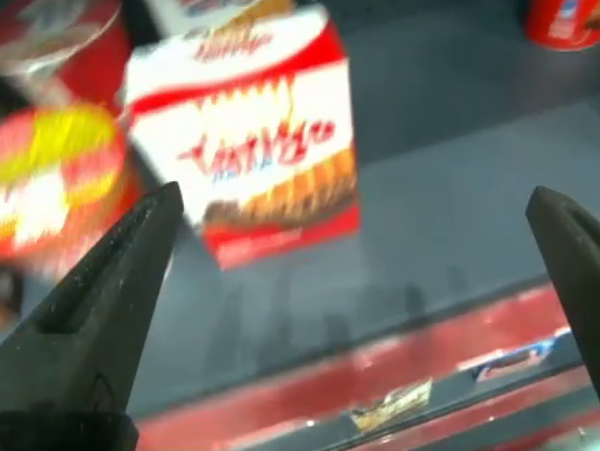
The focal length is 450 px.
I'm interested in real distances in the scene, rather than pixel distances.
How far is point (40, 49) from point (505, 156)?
0.329 m

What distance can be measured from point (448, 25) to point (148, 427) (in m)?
0.412

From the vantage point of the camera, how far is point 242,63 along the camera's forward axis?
0.659 ft

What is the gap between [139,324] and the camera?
0.103 m

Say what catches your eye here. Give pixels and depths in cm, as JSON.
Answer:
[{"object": "red-and-white wafer box", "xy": [252, 136], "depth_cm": 21.4}]

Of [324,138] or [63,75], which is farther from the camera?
[63,75]

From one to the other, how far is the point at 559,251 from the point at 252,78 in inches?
5.61

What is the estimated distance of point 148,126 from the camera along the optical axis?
19.5 cm

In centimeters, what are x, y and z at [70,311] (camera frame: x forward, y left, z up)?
(8.8, 4.5, -1.7)

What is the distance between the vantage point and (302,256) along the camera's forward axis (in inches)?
11.95

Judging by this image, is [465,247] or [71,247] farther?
[465,247]

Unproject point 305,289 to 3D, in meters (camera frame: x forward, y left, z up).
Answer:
(0.290, -0.004, -0.042)

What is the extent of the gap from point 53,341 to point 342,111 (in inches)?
6.61

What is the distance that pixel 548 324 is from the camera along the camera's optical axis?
0.281 meters

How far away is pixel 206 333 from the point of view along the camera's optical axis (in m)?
0.284

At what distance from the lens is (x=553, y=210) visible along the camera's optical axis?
107 millimetres

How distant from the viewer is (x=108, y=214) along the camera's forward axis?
0.748 ft

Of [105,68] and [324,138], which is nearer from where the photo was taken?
[324,138]
